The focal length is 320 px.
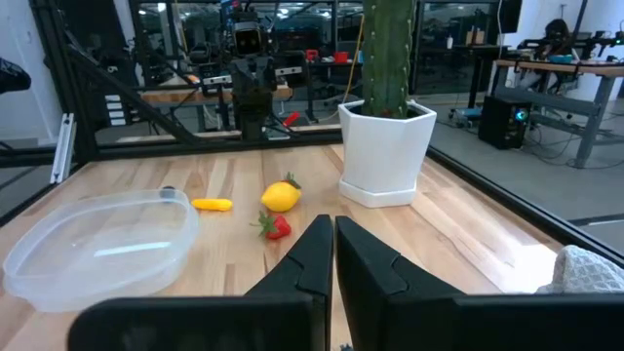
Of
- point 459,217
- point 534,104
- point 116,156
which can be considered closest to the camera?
point 459,217

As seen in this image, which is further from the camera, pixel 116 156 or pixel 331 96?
pixel 331 96

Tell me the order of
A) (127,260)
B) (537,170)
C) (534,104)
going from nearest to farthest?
(127,260) → (537,170) → (534,104)

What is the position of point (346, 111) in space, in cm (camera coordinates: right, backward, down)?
(5.3, -46.5, -9.1)

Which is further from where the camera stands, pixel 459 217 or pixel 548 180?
pixel 548 180

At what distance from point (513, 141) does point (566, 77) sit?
2.649 ft

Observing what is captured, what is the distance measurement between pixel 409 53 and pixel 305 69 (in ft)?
0.671

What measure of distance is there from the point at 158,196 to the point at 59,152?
32.1cm

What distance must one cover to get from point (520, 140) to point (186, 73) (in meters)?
3.216

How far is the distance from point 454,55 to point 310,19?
85.95 inches

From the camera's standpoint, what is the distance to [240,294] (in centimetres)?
32.1

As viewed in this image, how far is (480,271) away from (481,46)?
4.245 metres

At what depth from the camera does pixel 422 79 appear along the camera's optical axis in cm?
486.4

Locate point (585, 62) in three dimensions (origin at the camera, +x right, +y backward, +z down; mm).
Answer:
(2528, -2895, -1023)

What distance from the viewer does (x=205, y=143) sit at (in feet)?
2.393

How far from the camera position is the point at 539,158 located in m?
2.984

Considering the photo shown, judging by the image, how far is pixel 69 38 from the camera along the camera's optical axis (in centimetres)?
61.5

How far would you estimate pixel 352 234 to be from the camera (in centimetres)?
9.0

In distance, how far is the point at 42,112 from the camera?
3.216 m

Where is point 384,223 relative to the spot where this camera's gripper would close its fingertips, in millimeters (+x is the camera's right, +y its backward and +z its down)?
(92, -332, 50)

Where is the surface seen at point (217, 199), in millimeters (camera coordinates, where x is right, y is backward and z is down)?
(-141, -485, 38)

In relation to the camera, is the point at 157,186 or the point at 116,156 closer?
the point at 157,186

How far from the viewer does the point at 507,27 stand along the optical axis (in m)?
3.633

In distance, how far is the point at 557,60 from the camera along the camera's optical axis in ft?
10.288

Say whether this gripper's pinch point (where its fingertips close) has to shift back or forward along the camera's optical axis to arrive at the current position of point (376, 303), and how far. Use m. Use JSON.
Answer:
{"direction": "back", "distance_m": 0.040}

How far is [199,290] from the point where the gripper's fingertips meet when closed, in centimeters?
27.3

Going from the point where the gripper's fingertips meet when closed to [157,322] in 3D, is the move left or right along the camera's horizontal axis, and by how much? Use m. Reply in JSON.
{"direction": "left", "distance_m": 0.027}
